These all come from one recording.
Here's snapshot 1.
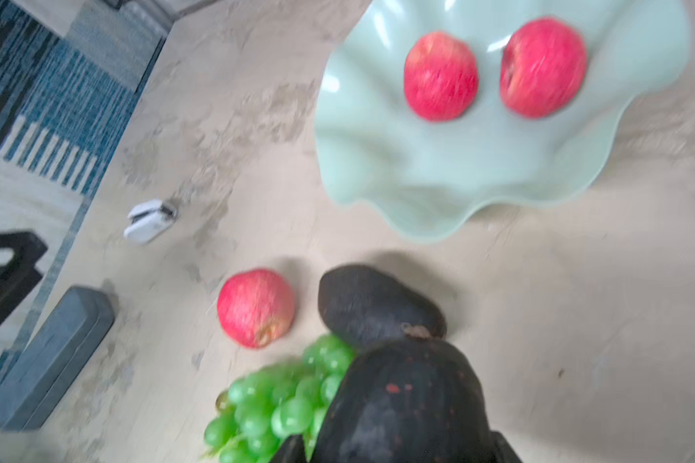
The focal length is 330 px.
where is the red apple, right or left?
right

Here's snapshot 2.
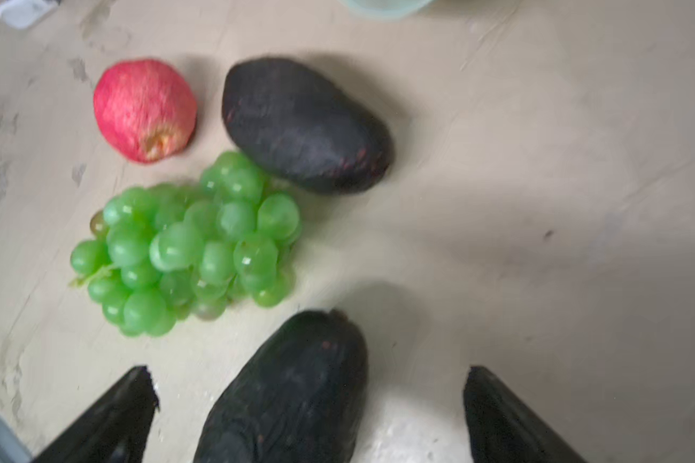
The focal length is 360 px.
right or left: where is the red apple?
left

